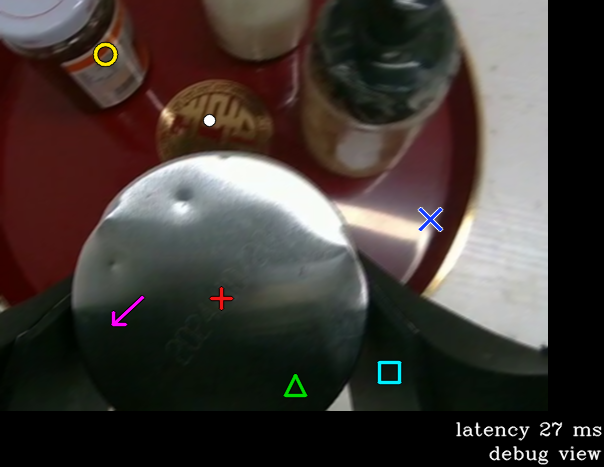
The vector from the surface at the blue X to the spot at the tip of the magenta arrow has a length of 23 cm.
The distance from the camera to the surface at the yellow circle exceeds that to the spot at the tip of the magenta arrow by 17 cm.
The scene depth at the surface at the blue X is 30 cm.
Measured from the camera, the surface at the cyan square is 9 cm away.
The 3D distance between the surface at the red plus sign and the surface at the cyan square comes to 3 cm.
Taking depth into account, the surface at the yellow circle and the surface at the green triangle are 22 cm apart.
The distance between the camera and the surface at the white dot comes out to 31 cm.
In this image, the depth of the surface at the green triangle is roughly 10 cm.
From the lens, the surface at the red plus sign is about 10 cm away.
